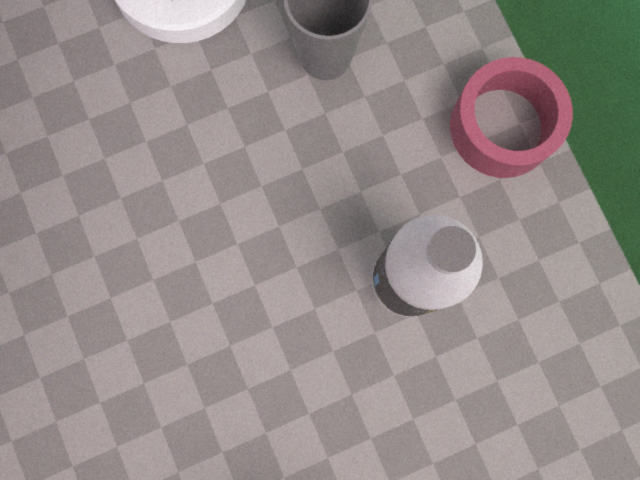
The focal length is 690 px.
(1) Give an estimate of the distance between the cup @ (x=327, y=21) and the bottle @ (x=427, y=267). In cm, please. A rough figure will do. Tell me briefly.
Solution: 31 centimeters or so.
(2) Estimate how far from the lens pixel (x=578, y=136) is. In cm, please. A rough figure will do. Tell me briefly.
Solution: Estimated at 102 centimeters.
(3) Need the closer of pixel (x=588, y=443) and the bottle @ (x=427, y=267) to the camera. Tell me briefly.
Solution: Going with the bottle @ (x=427, y=267).
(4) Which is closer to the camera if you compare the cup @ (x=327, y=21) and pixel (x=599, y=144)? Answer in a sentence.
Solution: The cup @ (x=327, y=21) is nearer the lens.
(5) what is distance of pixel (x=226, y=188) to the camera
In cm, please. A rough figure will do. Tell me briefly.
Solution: Somewhere near 66 centimeters.
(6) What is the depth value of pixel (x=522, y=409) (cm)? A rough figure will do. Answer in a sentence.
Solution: The camera is 63 centimeters from pixel (x=522, y=409).
